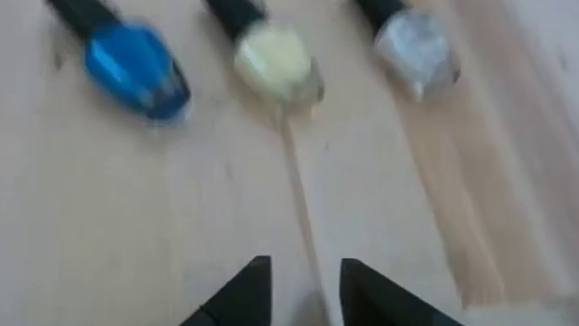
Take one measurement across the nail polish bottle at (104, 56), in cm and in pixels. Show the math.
True span: about 2.2 cm
Edge pixels: (90, 76), (132, 22)
Span in the image = sqrt((132 - 90)^2 + (76 - 22)^2) = 68 px
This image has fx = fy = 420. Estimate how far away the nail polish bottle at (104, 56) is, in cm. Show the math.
Distance = focal length * true span / span in the image = 420 * 2.2 / 68 = 13.6 cm
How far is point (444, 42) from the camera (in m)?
0.16
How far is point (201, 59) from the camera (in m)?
0.15
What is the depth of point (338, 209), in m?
0.14
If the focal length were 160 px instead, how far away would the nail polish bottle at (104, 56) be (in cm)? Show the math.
Distance = focal length * true span / span in the image = 160 * 2.2 / 68 = 5.2 cm
